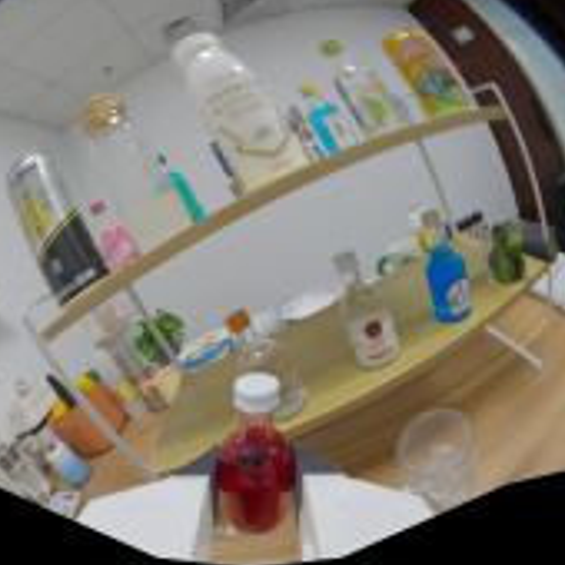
(1) Determine the distance from the wooden shelf at (274, 191) to the large white bottle at (237, 108).
A) 3 in B) 1 in C) 5 in
Solution: A) 3 in
(2) Okay, how far behind the wooden shelf at (274, 191) does the blue bottle at (447, 284) sit?
A) 4 in B) 2 in C) 1 in D) 8 in
Solution: B) 2 in
(3) Where along the depth axis is the red label at (370, 327), counting from the camera?
A) 9 in B) 17 in
Solution: A) 9 in
(4) So how far away from us is the surface at (207, 433) in this picture?
A) 18 in B) 10 in
Solution: B) 10 in
